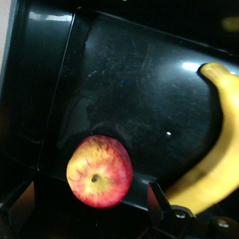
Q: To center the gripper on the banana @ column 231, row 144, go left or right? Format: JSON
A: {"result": "right"}
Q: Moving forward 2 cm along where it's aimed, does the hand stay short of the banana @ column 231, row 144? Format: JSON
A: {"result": true}
